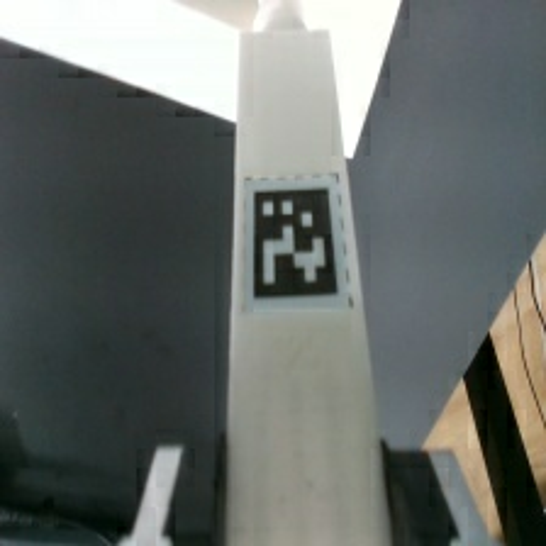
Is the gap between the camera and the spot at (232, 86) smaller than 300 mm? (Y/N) Y
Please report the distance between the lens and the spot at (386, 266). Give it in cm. 28
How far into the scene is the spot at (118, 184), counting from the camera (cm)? 23
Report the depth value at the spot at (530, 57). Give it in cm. 22
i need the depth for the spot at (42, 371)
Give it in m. 0.30
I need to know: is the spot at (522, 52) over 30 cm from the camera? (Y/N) N
